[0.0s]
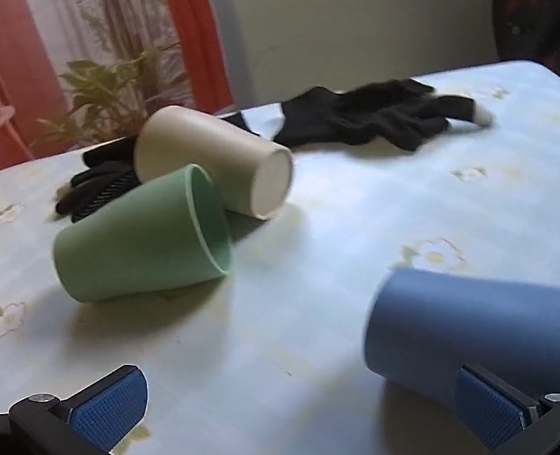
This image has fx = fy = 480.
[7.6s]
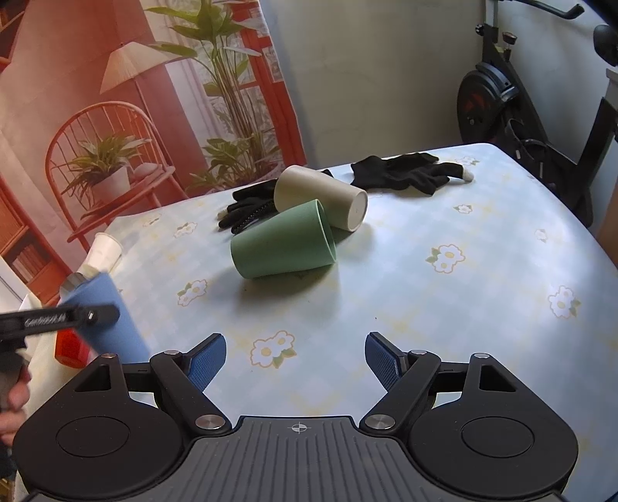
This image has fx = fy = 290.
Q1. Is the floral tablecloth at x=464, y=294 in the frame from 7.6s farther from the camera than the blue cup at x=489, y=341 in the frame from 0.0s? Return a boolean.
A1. True

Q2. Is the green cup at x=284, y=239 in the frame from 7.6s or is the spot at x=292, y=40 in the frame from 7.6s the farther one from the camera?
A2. The spot at x=292, y=40 in the frame from 7.6s

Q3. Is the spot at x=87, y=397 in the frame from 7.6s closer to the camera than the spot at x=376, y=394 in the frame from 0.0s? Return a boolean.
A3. True

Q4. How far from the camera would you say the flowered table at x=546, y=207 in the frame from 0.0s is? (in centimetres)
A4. About 30.0 centimeters

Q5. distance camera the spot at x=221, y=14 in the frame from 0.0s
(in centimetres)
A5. About 124.0 centimeters

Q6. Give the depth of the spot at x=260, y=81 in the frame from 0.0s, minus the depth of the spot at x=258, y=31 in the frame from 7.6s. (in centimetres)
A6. 65.8 centimeters

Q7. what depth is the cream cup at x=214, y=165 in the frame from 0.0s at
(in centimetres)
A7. About 32.4 centimeters

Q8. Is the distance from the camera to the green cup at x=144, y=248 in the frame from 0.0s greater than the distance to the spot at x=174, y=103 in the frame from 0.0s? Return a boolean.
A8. False

